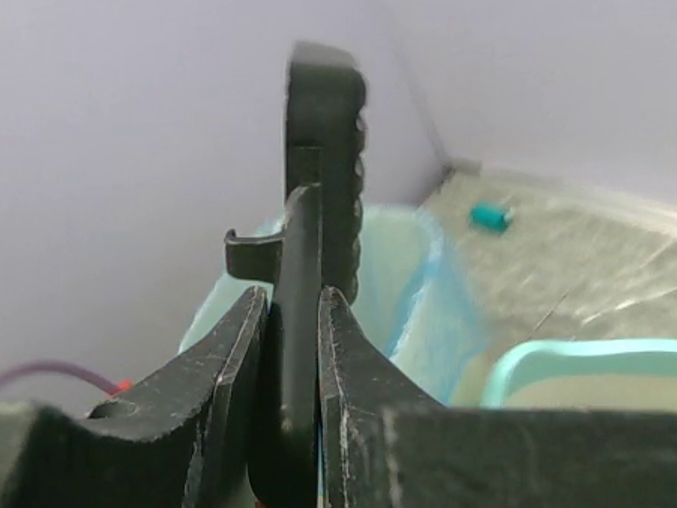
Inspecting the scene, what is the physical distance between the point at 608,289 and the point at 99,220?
0.590 metres

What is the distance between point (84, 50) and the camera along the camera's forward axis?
23.45 inches

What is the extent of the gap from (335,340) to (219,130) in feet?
2.147

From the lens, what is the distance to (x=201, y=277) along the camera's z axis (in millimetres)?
770

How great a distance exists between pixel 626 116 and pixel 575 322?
0.785 feet

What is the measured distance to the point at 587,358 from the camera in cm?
47.4

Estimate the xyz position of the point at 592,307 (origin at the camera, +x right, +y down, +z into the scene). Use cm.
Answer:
(28.8, 6.0, 68.3)

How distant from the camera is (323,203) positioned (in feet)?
0.653

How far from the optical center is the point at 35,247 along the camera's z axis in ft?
2.050

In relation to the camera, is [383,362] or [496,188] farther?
[496,188]

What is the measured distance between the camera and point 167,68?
65.7 centimetres

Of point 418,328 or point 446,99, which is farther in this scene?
point 446,99

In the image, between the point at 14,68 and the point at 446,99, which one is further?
the point at 446,99

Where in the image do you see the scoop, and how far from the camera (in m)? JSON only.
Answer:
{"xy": [326, 127], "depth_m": 0.194}

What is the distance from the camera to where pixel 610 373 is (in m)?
0.498

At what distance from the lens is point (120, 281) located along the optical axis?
0.702 meters

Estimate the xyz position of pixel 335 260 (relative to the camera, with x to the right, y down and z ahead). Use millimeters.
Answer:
(-1, 2, 209)

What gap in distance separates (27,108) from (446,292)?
0.452 metres
